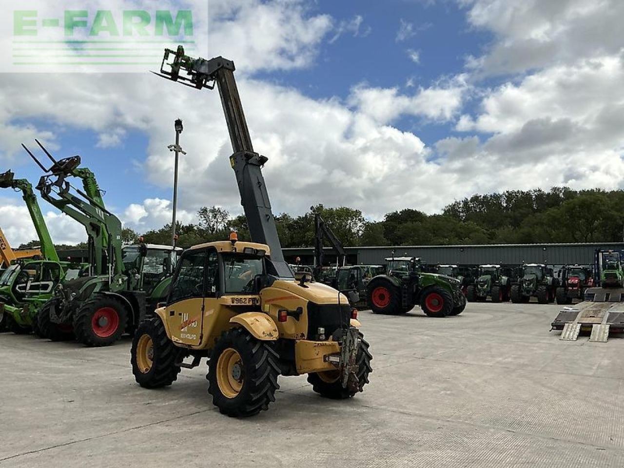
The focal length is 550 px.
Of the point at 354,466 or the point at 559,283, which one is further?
the point at 559,283

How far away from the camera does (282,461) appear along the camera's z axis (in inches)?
189

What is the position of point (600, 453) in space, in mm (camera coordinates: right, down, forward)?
(2705, 2055, 5129)

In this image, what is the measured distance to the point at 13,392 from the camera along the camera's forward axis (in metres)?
7.52

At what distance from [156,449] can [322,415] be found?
6.77 ft

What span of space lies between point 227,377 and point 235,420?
59cm

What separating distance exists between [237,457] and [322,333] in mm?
1943

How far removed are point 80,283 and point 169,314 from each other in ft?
20.8

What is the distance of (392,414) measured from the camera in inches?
255

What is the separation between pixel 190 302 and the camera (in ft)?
23.5

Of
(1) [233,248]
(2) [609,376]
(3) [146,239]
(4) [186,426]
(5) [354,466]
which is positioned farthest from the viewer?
(3) [146,239]

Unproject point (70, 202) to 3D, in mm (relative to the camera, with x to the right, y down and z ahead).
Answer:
(-6392, -845, 14469)

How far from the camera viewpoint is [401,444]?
5.32 meters

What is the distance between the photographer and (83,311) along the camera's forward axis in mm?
11938

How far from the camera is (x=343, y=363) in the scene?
6434mm

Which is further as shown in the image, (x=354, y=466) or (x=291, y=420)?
(x=291, y=420)

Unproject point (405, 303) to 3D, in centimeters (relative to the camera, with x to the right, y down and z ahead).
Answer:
(369, 276, 2161)

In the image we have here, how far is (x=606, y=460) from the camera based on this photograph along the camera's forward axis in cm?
493

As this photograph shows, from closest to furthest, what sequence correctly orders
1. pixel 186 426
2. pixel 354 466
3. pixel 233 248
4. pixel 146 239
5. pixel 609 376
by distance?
pixel 354 466, pixel 186 426, pixel 233 248, pixel 609 376, pixel 146 239

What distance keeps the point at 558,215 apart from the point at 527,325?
47.3m

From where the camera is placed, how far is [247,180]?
11.9m

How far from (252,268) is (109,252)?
298 inches

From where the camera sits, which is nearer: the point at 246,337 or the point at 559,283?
the point at 246,337
